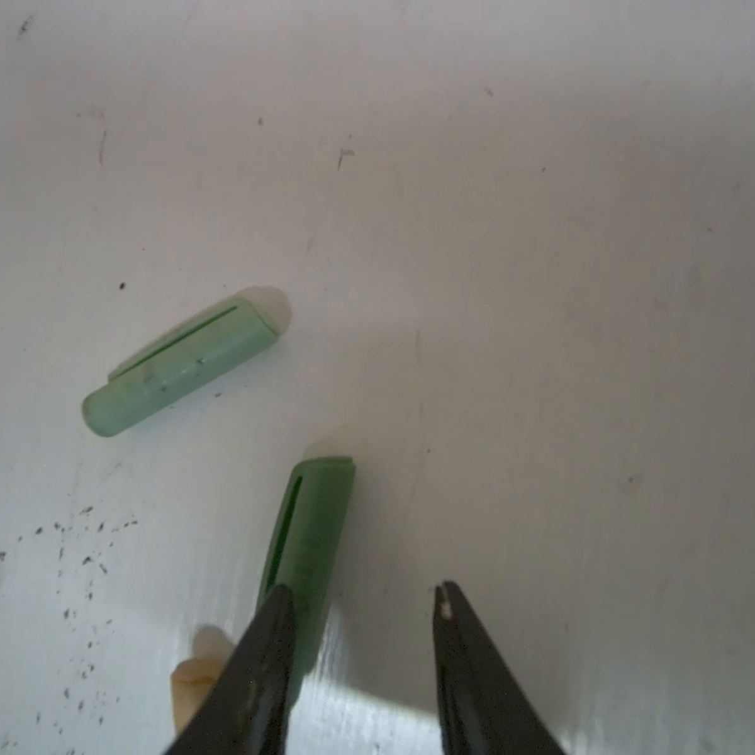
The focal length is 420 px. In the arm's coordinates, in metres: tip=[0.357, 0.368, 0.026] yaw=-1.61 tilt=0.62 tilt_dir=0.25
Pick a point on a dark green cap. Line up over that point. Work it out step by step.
Dark green cap: at (313, 522)
Spot straight below the gripper: (372, 584)
Offset right in the picture ≈ -0.012 m
Offset up in the picture ≈ 0.018 m
Picture right, in the arm's axes = (cos(yaw), sin(yaw)) = (cos(-1.61), sin(-1.61)) = (-0.039, -0.999)
Picture up, in the arm's axes = (-sin(yaw), cos(yaw)) = (0.999, -0.039)
Move = offset right · picture right + offset up · picture up = -0.012 · (-0.039, -0.999) + 0.018 · (0.999, -0.039) = (0.018, 0.011) m
New position = tip + move = (0.357, 0.368) + (0.018, 0.011) = (0.375, 0.379) m
Length of the move = √(0.018² + 0.011²) = 0.021 m
Lined up before moving (within 0.02 m)? 0.021 ≥ 0.02, so no
